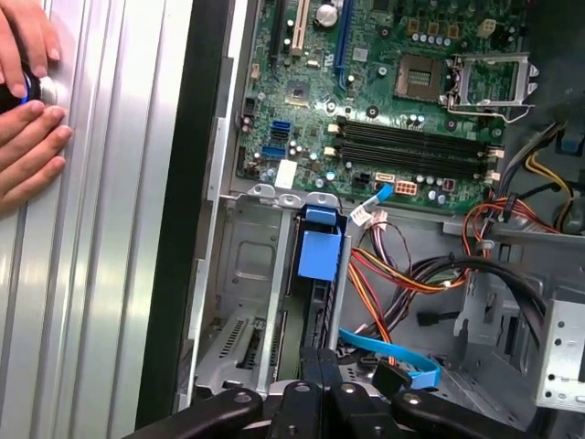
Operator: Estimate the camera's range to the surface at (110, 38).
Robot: 35.6 cm.
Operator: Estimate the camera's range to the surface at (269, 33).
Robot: 33.8 cm.
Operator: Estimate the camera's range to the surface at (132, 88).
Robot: 35.8 cm.
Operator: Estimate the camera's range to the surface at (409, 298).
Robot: 30.7 cm.
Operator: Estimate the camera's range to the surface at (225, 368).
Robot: 23.9 cm.
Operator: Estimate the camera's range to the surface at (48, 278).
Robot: 36.8 cm.
